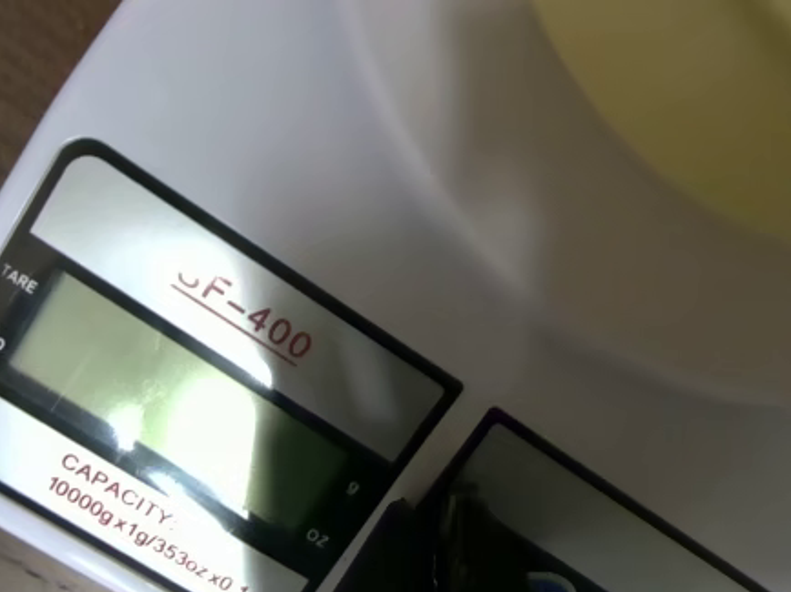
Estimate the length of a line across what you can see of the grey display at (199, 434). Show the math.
Actual size ≈ 5.1 cm
Edges: (29, 326), (314, 507)
Size in pixels = sqrt((314 - 29)^2 + (507 - 326)^2) = 338 px
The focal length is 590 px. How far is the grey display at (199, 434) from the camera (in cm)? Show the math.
Distance = focal length * actual size / size in pixels = 590 * 5.1 / 338 = 8.9 cm
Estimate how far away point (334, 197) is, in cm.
8.6
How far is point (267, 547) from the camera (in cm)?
9.5
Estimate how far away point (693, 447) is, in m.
0.095
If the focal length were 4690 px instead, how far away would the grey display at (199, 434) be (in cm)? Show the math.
Distance = focal length * actual size / size in pixels = 4690 * 5.1 / 338 = 70.8 cm
